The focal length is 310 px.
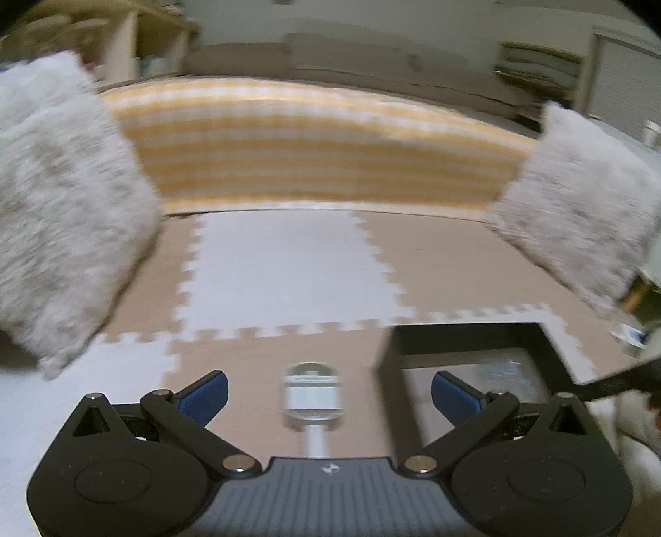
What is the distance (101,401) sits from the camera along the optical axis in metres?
0.076

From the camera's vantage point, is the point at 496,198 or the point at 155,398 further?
the point at 496,198

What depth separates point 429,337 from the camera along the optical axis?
28.6 centimetres

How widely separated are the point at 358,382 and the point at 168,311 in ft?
0.768

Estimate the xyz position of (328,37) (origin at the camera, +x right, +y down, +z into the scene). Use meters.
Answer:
(-0.006, -1.471, 1.256)

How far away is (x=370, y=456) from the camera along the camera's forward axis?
0.795ft

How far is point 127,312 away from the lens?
0.322 meters

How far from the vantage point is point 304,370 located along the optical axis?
284 mm

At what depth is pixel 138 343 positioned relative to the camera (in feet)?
0.965

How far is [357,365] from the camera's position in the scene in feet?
1.031

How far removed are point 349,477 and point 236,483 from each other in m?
0.023

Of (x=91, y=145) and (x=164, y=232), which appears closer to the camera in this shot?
(x=91, y=145)

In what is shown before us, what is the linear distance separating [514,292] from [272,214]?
0.441 m

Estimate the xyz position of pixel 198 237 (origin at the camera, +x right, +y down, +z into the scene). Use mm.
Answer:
(-208, -101, 455)

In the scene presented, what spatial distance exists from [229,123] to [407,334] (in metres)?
0.393

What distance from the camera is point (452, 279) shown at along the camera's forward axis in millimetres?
450

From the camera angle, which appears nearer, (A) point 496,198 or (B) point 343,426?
(B) point 343,426
